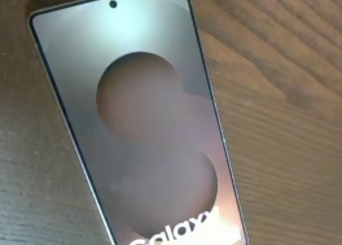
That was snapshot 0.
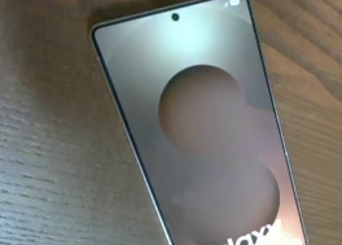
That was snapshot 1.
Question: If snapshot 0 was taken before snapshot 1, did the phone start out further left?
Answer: Yes

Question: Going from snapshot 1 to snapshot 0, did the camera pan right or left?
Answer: Right

